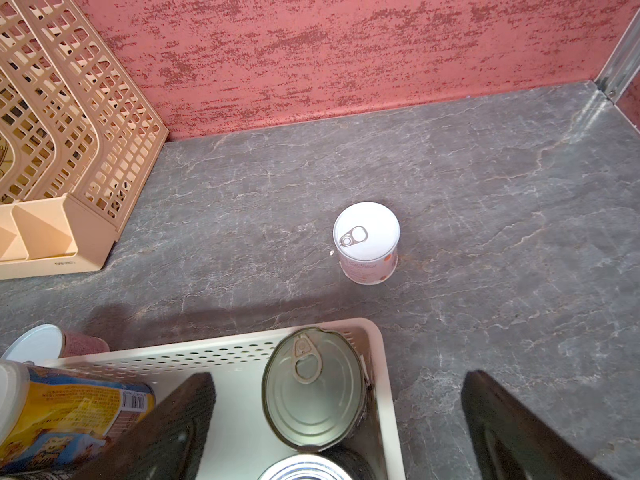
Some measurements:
Compute the displacement from the fingertips to the basket at pixel (243, 447) in the end-effector frame.
a. right by 9.1 cm; down by 20.9 cm; forward by 8.9 cm
b. left by 9.1 cm; down by 20.9 cm; forward by 8.9 cm
c. right by 9.1 cm; up by 20.9 cm; forward by 8.9 cm
d. left by 9.1 cm; up by 20.9 cm; forward by 8.9 cm
b.
How far across, left or right, is the white-topped can at pixel (366, 227) from the jaws?
a. right by 3.5 cm
b. left by 3.5 cm
a.
how far do the fingers have to go forward to get to the white-topped can at pixel (366, 227)
a. 7.6 cm
b. 12.9 cm
c. 21.9 cm
c.
Estimate the straight-line distance from the gripper tips to the small can at pixel (315, 382).
a. 6.7 cm
b. 10.7 cm
b.
